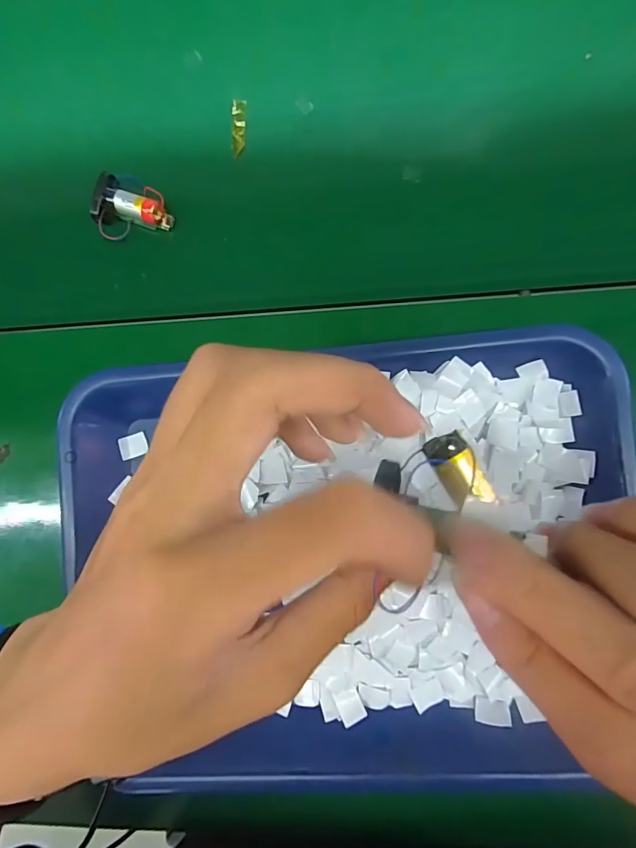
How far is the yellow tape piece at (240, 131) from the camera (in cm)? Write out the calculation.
Opposite edges: (238, 99), (238, 156)
Actual span ~ 4.0 cm
Apparent span = 156 - 99 = 57 px
Focal length ~ 430 px
Depth = focal length * actual span / apparent span = 430 * 4.0 / 57 = 30.2 cm
